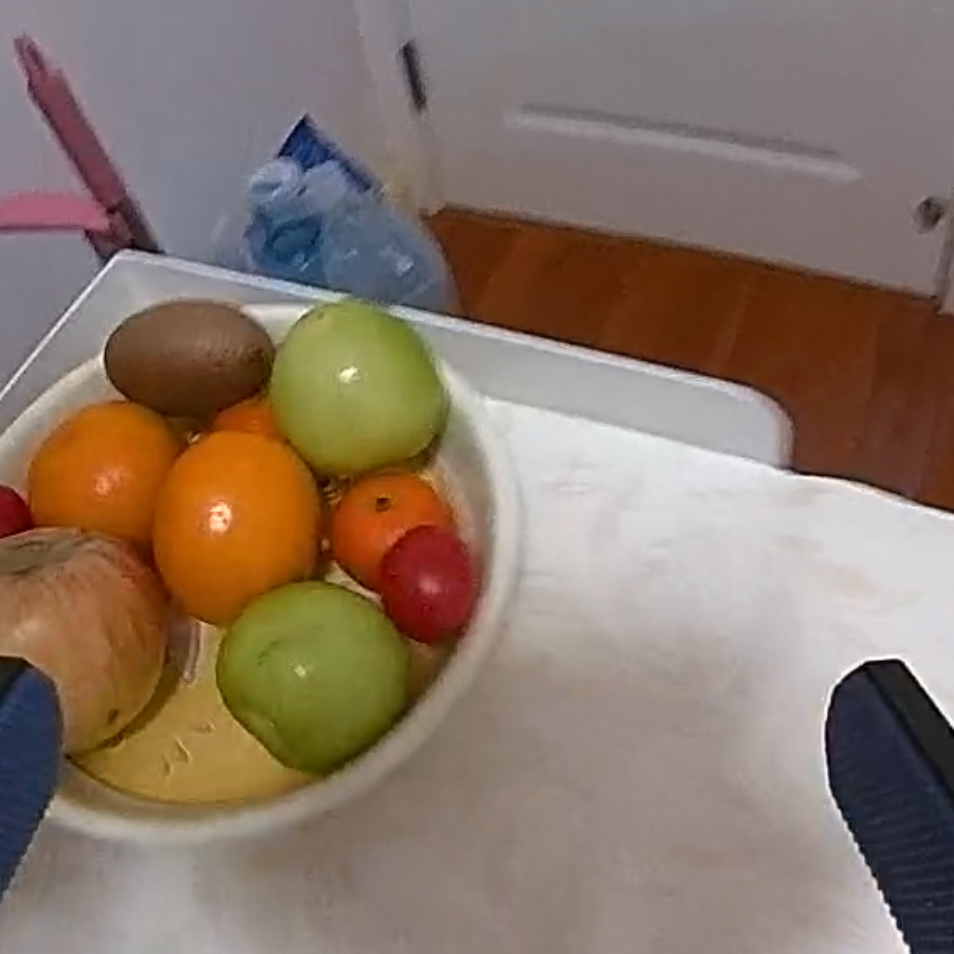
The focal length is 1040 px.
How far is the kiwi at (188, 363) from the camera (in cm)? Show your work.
Actual size ≈ 4.0 cm
Opposite edges: (188, 299), (188, 417)
Size in pixels = 417 − 299 = 118 px
Distance = focal length × actual size / size in pixels = 1040 × 4.0 / 118 = 35.3 cm
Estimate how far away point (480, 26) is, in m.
1.297
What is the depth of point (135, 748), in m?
0.301
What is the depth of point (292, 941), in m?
0.261
